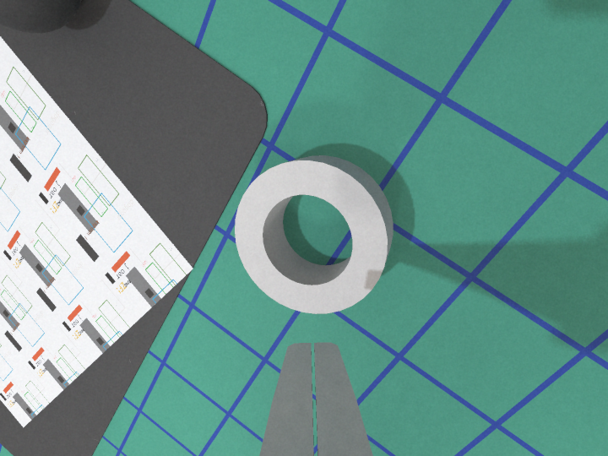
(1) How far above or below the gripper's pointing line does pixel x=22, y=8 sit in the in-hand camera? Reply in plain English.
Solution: Seen from the wrist camera, pixel x=22, y=8 sits off the gripper axis vertically, at 7.7 centimeters up.
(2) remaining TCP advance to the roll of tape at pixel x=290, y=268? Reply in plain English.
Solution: To be level with the roll of tape at pixel x=290, y=268, the gripper must still advance 4.4 centimeters.
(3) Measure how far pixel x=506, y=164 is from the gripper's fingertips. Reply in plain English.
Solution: Distance from the fingertips to pixel x=506, y=164: 8.2 centimeters.
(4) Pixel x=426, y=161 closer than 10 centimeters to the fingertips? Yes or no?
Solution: Yes
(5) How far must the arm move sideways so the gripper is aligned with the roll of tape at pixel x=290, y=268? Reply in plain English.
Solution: The sideways correction needed to align the end effector with the roll of tape at pixel x=290, y=268 is 0.7 centimeters to the left.
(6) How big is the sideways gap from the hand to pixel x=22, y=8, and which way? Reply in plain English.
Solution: Seen from the wrist camera, pixel x=22, y=8 is offset from the fingertips by 9.7 centimeters to the left.
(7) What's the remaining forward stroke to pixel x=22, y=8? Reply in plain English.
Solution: The along-axis distance from the fingertips to pixel x=22, y=8 works out to 7.7 centimeters.
